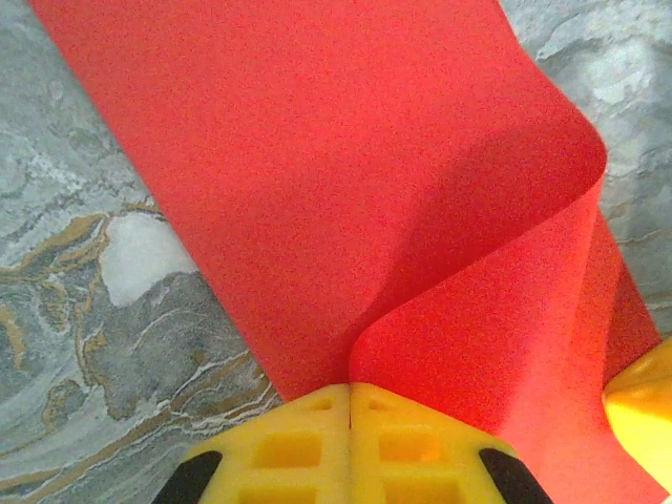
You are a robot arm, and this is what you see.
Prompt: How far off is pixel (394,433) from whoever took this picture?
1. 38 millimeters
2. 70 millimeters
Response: 2.

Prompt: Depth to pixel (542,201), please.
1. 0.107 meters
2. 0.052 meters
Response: 1.

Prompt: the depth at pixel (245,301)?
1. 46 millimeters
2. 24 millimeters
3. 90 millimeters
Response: 3.

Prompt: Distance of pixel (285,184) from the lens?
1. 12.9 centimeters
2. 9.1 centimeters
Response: 2.

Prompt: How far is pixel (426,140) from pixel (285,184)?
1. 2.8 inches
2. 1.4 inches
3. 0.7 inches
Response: 2.

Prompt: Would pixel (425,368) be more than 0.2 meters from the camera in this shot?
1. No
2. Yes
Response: 1.

